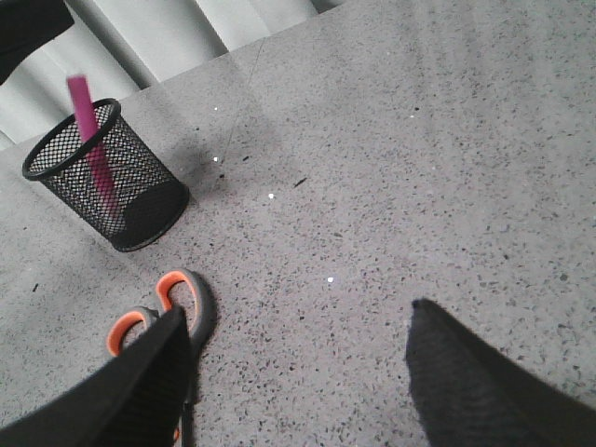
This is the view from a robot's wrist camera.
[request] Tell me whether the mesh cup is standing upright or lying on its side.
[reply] The mesh cup is standing upright.
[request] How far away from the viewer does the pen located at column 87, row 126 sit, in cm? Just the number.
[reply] 34.7
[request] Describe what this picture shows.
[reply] A speckled grey surface holds a black mesh cup with a pink stick-like object in it and a pair of orange and grey scissors, with dark, blurry gripper fingers at the bottom edge.
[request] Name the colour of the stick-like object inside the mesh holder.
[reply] Pink or magenta.
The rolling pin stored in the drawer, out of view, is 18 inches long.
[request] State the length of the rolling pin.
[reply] 18 inches.
